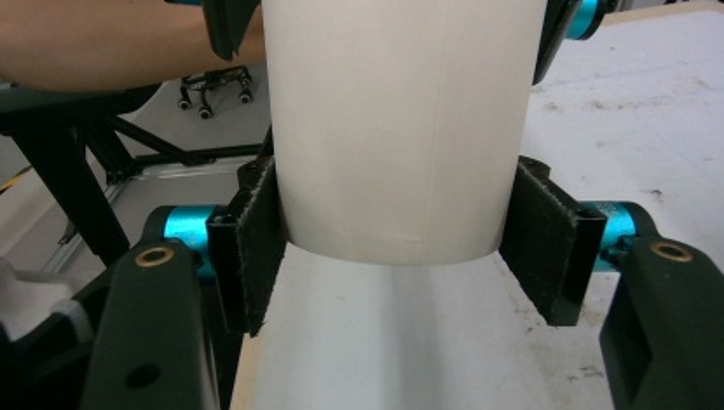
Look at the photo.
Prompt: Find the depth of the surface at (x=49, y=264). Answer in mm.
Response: The depth is 1327 millimetres.

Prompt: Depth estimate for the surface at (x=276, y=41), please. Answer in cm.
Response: It's about 8.0 centimetres away.

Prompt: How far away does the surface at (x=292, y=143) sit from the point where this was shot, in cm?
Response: It's about 8.6 centimetres away.

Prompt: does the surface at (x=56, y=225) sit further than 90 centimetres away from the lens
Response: Yep

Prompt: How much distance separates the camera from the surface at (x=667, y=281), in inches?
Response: The depth is 2.5 inches.

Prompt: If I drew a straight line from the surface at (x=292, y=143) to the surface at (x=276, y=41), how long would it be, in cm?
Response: Around 2.2 centimetres, point to point.

